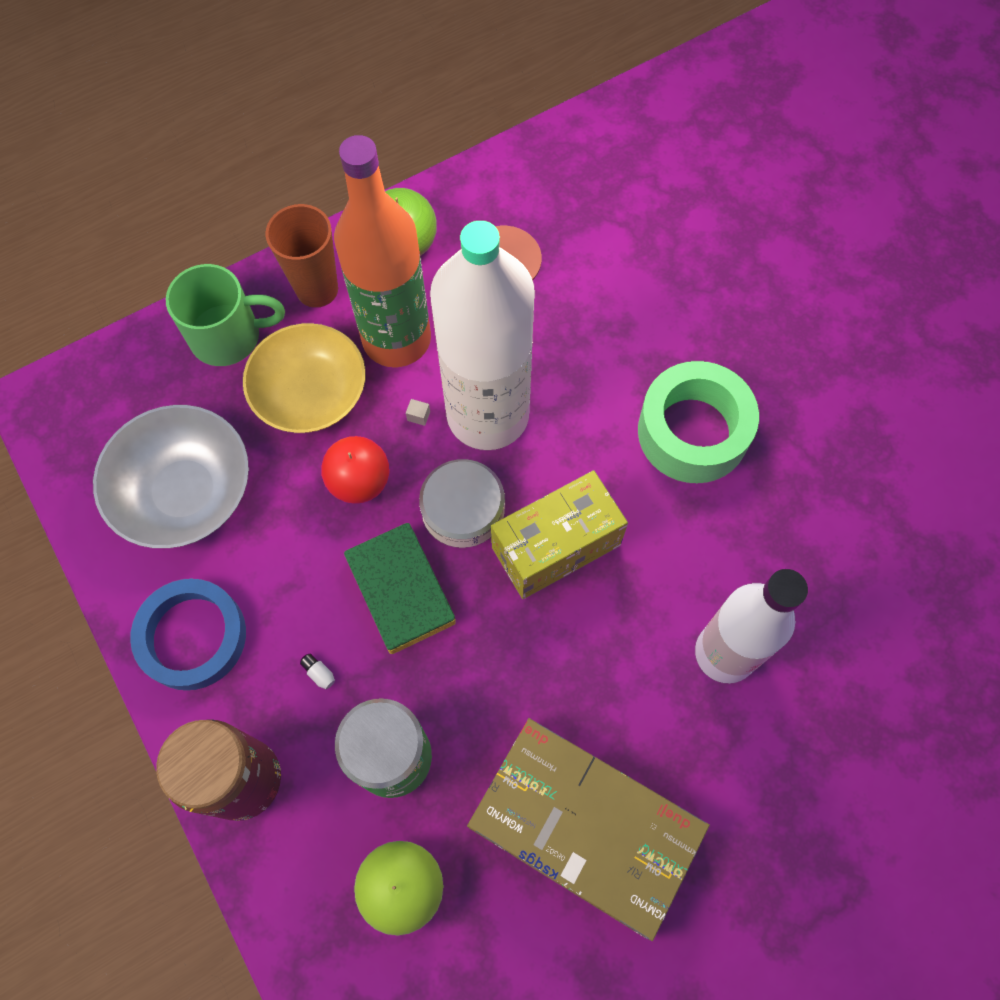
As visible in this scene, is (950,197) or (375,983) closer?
(375,983)

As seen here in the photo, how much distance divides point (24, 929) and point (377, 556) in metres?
0.926

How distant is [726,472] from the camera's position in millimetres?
1031

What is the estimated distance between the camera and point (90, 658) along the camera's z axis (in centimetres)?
159.2

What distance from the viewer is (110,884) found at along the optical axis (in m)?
1.473

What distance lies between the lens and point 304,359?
1.087 metres

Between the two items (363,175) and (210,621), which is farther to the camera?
(210,621)

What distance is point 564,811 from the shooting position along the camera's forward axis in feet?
2.885

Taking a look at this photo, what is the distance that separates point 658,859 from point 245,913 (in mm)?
369

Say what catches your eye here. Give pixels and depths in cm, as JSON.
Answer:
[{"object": "cup", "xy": [303, 239], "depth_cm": 107.7}, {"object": "jar", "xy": [218, 771], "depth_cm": 80.2}]

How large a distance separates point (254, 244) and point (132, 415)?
88.3 centimetres

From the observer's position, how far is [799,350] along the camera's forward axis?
1.091 metres

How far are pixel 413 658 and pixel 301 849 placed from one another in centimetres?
20.0

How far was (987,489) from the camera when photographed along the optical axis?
40.63 inches

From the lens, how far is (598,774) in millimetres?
890

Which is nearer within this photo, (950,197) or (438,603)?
(438,603)

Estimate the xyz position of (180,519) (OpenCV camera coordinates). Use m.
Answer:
(-0.325, 0.020, 1.024)

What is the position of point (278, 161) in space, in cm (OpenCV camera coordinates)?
(-42.5, -64.9, 192.9)
